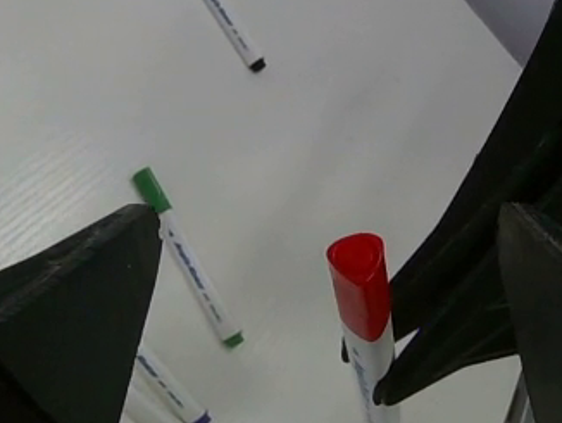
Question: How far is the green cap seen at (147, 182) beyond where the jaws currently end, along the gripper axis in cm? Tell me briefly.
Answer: 15.9 centimeters more.

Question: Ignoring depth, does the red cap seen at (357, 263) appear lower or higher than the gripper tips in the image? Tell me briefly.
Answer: In the image, the red cap seen at (357, 263) appears lower than the gripper tips.

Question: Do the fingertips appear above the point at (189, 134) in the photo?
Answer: No.

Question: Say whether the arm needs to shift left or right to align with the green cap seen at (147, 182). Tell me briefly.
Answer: Easy: left.

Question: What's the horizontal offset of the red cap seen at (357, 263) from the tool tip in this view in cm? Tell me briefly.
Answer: 0.7 centimeters to the right or so.

